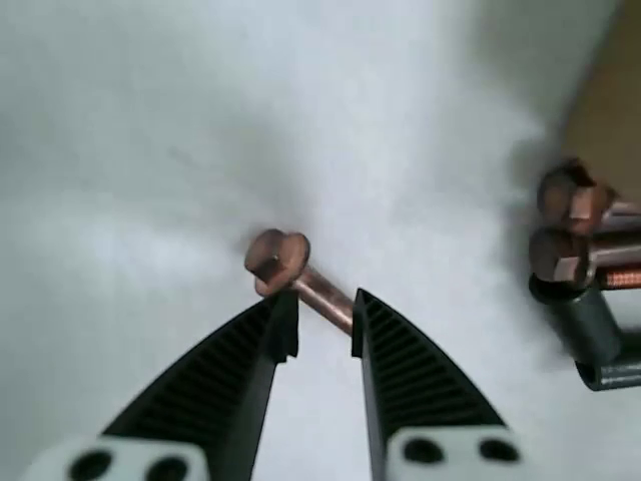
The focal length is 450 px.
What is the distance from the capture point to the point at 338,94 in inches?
4.36

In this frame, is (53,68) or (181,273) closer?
(53,68)

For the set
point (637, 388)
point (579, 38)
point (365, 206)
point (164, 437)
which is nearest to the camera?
point (164, 437)

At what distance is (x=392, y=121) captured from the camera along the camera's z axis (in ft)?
0.377

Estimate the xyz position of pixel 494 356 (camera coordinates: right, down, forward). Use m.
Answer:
(0.064, 0.042, 0.166)

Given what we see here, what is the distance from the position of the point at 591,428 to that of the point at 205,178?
188 millimetres

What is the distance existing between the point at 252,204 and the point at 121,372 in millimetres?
89

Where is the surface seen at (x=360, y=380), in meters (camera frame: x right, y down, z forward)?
(0.015, 0.053, 0.173)

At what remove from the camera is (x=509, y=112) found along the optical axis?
4.49 inches

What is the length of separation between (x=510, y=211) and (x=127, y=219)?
0.363ft

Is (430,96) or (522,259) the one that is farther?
(522,259)

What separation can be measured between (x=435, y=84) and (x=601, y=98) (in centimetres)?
3.7

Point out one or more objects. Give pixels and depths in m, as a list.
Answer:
- copper-coloured metal bolt (286,266): 0.123 m

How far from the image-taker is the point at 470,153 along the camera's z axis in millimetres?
120

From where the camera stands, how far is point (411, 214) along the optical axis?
5.17 inches

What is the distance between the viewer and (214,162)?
0.398ft

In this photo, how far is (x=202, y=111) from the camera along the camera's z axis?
113 mm

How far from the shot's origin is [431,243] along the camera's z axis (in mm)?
137
